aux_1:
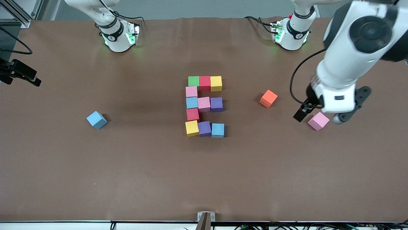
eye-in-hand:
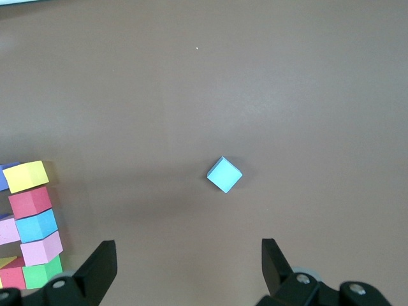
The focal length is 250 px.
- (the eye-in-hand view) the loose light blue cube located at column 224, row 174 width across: 6.8 cm
